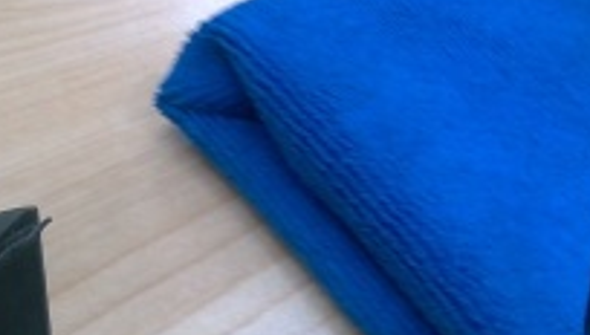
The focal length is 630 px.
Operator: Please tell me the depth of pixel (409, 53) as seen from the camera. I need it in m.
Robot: approximately 0.157 metres
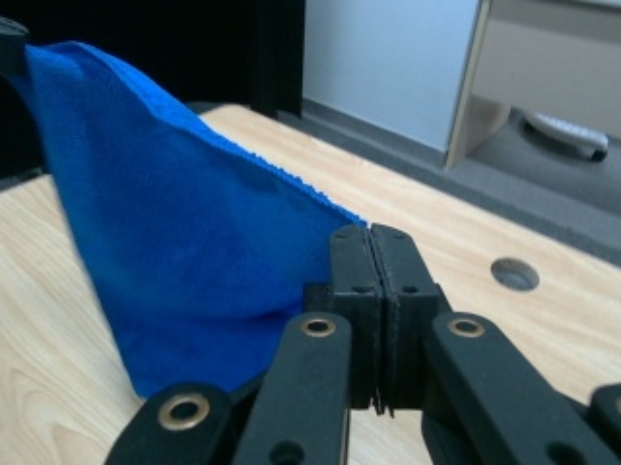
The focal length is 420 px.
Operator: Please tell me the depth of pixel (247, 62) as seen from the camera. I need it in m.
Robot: approximately 1.603 metres
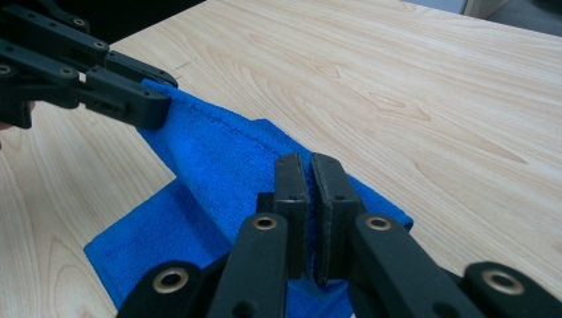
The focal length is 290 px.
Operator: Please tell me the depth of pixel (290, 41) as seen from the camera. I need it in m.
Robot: approximately 0.358 metres
